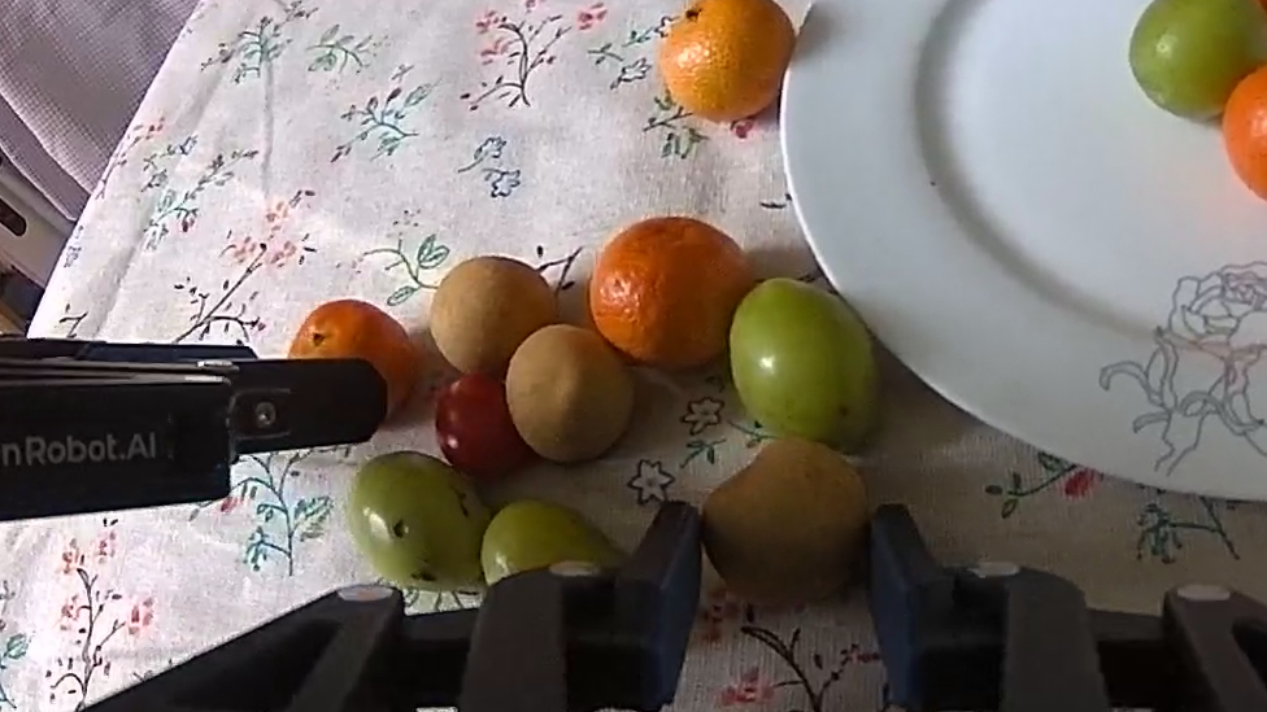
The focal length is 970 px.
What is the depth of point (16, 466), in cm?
9.9
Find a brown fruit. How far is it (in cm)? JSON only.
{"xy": [786, 518], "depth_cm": 13.9}
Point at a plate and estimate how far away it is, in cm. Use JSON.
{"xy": [923, 234], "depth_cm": 19.4}
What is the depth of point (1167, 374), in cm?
16.3
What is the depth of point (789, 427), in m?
0.17
